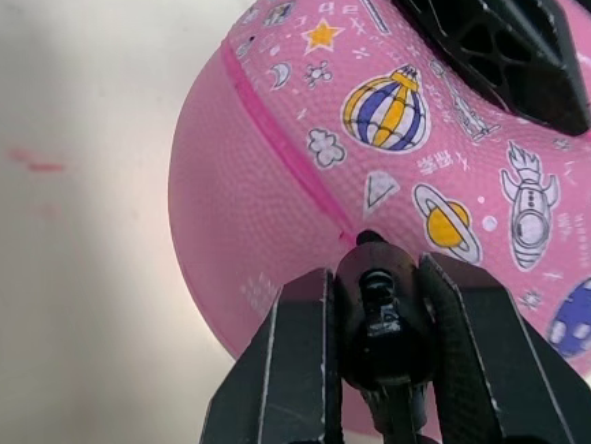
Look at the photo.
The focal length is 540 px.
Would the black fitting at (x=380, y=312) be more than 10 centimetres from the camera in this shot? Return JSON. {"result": false}
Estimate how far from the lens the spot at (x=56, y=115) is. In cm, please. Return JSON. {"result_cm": 28.1}
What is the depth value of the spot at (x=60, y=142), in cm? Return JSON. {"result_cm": 27.2}
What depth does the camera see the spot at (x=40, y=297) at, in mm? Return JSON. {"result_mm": 223}
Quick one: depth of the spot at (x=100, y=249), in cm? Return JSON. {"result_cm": 24.9}
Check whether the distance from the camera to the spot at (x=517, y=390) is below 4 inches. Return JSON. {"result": true}
